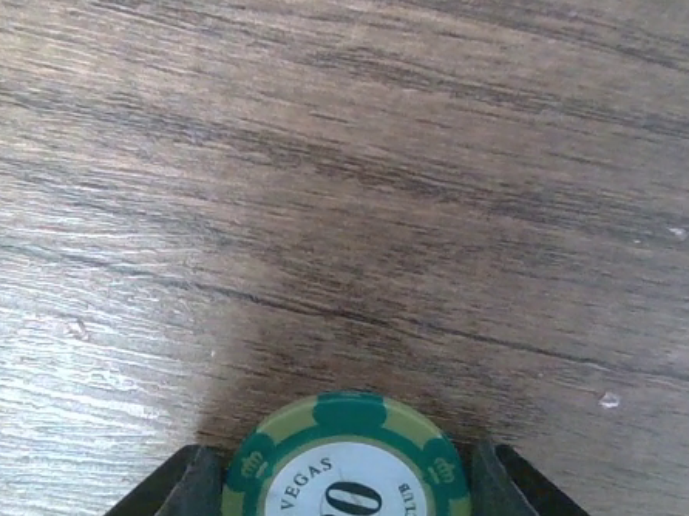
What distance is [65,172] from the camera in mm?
86

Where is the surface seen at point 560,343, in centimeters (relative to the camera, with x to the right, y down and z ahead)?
(3.3, 1.3, 9.3)

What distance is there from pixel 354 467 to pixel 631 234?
54 mm

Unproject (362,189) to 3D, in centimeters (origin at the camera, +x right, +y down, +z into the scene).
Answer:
(0.3, -1.0, 8.8)

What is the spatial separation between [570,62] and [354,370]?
0.179 ft

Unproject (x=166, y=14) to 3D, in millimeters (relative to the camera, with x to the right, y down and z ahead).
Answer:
(-25, -33, 82)

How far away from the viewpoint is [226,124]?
86 mm

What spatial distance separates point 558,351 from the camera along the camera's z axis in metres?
0.093

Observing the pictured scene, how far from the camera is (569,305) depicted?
0.300ft

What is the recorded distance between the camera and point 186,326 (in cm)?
9.1

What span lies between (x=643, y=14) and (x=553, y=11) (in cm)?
1.2

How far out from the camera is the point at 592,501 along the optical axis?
9.8cm

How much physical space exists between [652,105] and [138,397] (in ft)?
0.289

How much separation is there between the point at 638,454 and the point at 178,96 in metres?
0.090

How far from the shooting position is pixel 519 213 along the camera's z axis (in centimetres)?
8.9

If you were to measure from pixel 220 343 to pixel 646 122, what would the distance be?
0.070 m

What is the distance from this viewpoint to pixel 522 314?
3.61 inches

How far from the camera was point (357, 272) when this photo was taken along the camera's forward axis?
3.54 inches
